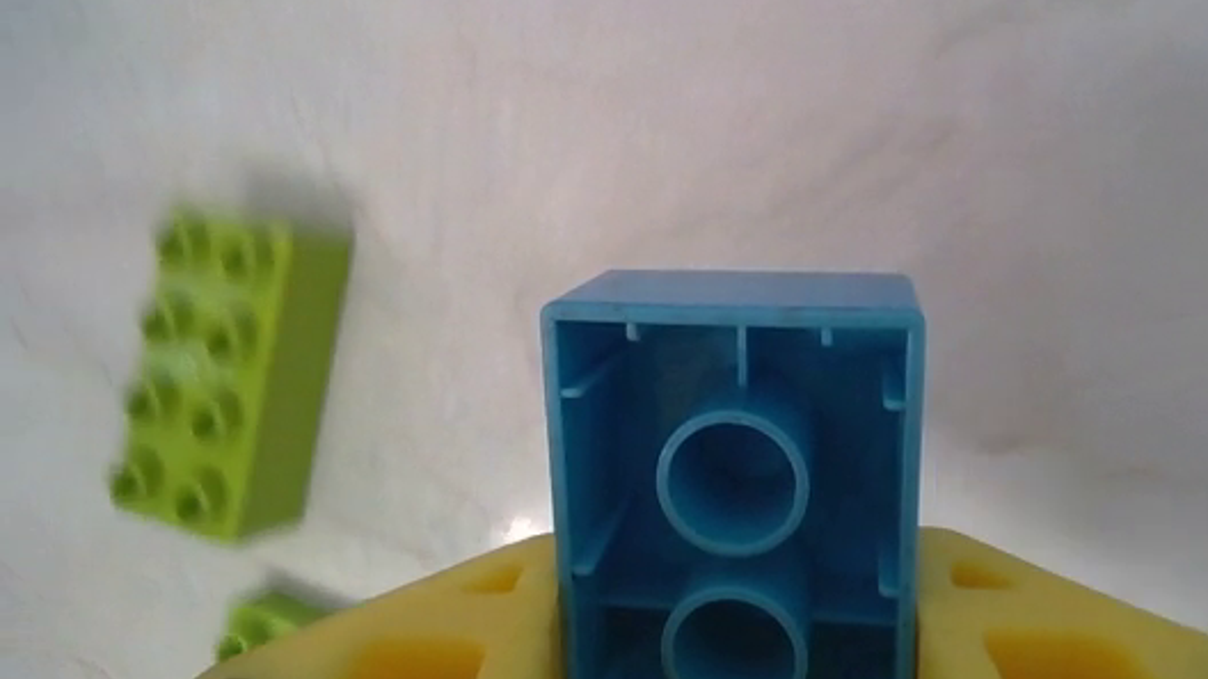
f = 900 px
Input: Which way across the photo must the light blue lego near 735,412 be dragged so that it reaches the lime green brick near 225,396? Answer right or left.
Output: Left.
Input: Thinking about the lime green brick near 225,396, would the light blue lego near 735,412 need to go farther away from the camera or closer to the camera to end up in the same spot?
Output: Farther.
